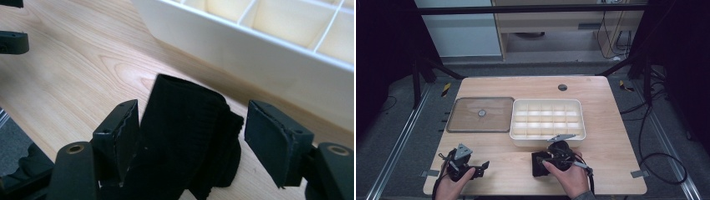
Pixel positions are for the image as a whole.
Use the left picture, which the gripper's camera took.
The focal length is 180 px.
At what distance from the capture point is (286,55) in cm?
10.9

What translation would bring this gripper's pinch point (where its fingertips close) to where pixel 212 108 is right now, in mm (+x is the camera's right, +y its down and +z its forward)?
(18, -3, 21)

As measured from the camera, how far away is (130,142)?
8.2 cm

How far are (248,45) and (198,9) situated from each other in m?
0.101

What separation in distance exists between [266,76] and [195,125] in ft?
0.228

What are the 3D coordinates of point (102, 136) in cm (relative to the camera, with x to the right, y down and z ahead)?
(-2.7, 1.3, 6.6)

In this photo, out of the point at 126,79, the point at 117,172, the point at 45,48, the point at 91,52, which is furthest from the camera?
the point at 45,48

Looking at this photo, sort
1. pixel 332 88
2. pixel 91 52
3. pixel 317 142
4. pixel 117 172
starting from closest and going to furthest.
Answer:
pixel 117 172 → pixel 332 88 → pixel 317 142 → pixel 91 52

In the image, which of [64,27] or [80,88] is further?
[64,27]

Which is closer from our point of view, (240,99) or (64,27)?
(240,99)

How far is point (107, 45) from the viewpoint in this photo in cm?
23.6

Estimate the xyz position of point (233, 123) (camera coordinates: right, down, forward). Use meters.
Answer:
(0.044, 0.018, 0.138)

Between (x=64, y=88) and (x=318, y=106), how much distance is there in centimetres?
26.6

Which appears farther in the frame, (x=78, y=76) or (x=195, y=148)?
(x=78, y=76)

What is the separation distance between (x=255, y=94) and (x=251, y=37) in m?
0.074

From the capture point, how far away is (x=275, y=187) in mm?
145

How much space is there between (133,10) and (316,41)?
213 millimetres

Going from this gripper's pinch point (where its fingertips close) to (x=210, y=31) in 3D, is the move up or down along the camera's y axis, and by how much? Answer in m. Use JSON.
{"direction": "up", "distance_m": 0.060}

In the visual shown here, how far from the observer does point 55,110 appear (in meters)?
0.218

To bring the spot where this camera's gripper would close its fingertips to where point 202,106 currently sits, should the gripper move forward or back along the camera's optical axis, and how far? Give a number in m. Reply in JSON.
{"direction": "forward", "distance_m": 0.024}

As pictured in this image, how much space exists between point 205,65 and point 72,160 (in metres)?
0.161

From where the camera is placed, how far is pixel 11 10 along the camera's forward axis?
1.023 ft

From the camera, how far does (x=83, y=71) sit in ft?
0.752

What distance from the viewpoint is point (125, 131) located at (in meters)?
0.077

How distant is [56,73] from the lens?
239 millimetres

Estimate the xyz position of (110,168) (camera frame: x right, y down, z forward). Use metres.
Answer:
(-0.025, 0.026, 0.069)

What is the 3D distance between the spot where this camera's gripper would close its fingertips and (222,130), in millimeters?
42
